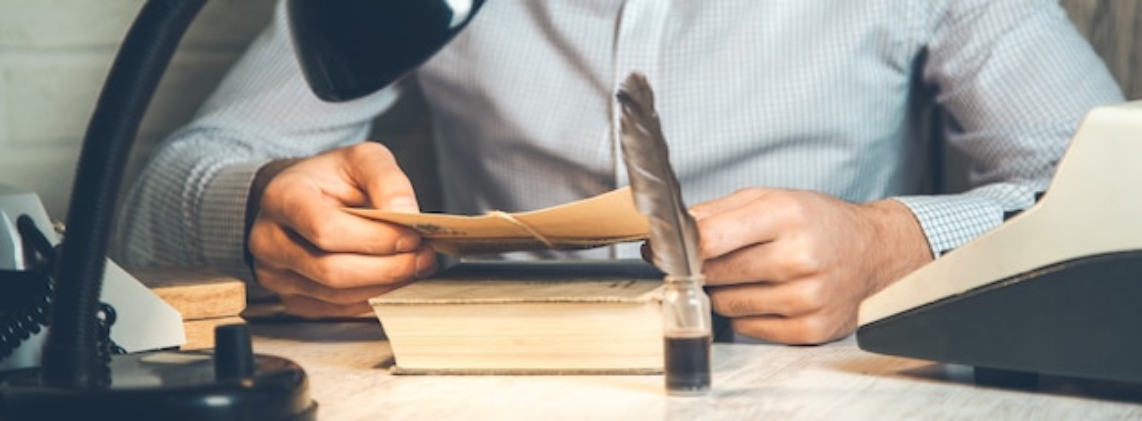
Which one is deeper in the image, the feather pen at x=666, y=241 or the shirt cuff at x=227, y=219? shirt cuff
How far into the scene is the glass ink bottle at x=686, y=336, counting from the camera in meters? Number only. 1.44
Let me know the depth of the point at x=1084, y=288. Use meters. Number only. 1.39
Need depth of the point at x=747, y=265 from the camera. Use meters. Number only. 1.65
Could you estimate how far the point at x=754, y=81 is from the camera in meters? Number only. 2.18
